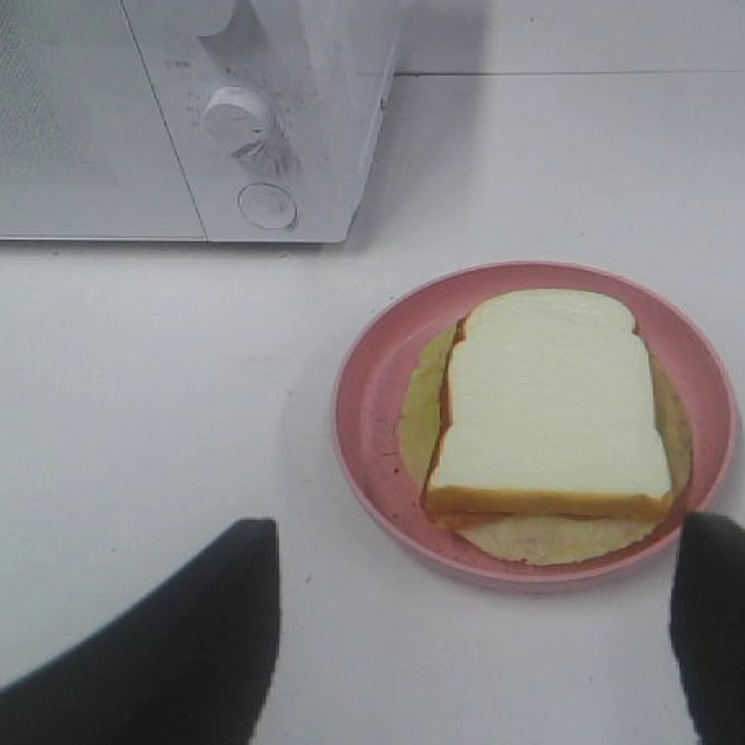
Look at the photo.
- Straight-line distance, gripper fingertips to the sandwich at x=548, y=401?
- 28 cm.
